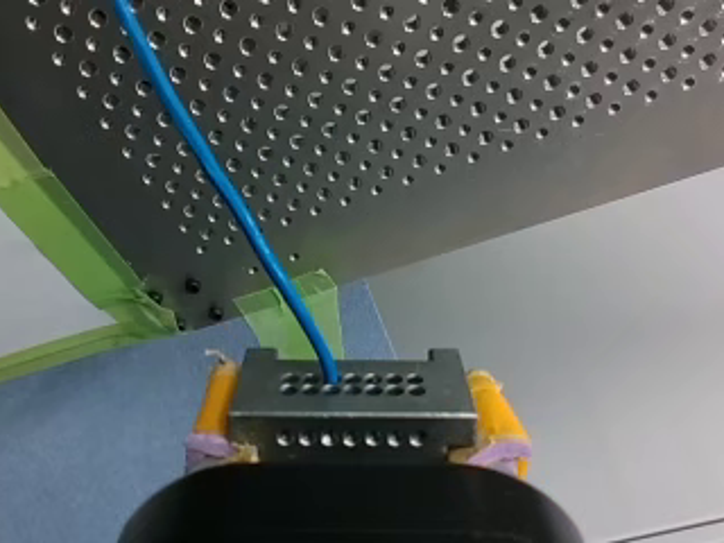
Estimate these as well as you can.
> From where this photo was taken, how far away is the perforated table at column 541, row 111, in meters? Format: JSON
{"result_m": 0.386}
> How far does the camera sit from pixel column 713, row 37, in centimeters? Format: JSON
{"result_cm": 36.3}
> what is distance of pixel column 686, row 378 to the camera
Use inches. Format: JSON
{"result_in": 31.1}
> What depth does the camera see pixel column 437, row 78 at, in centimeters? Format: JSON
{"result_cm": 36.6}
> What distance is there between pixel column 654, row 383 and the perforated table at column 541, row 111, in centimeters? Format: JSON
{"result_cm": 52.5}
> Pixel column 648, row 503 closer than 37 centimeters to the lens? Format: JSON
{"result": false}
